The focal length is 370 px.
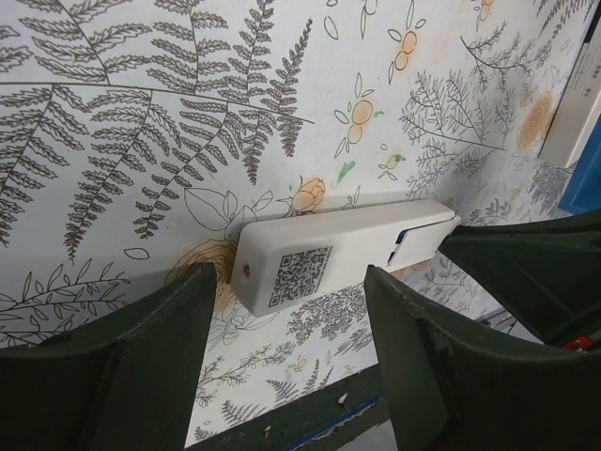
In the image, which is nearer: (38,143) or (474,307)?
(38,143)

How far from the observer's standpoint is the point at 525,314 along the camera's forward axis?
223 mm

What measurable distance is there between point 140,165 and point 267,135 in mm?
47

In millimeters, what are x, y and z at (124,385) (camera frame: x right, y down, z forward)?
(-32, 30, 70)

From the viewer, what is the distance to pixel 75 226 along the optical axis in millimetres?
109

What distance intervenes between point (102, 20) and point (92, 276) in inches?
3.01

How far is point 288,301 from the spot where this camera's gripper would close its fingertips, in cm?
1.6

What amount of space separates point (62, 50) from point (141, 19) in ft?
0.069

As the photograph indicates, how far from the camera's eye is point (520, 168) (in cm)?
32.5

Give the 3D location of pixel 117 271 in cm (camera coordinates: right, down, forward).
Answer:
(-6.0, 1.4, 12.5)

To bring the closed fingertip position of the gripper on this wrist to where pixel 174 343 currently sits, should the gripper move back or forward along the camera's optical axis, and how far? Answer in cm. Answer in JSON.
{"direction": "back", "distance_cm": 5.0}

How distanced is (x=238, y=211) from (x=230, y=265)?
0.026 metres

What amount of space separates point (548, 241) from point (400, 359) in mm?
159

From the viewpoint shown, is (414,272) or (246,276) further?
(414,272)

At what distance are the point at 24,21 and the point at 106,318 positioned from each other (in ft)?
0.231

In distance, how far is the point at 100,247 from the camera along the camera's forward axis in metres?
0.118

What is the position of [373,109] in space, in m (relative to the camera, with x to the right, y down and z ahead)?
(0.036, -0.054, 0.167)

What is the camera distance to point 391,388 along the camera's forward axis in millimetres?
110

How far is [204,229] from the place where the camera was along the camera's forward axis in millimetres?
140

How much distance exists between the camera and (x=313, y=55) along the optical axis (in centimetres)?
13.3

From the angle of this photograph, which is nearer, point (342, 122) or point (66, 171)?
point (66, 171)

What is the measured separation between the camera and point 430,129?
0.671 ft

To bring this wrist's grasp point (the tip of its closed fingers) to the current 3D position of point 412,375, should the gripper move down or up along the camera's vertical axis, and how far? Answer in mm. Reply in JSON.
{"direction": "down", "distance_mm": 18}

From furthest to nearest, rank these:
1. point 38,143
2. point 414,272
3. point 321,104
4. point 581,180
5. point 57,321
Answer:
point 581,180
point 414,272
point 321,104
point 57,321
point 38,143

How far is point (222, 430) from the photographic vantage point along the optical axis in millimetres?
219

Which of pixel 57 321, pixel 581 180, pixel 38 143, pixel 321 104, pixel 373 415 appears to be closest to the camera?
pixel 38 143

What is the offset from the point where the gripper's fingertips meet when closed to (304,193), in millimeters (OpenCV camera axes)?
(7, -34, 16)
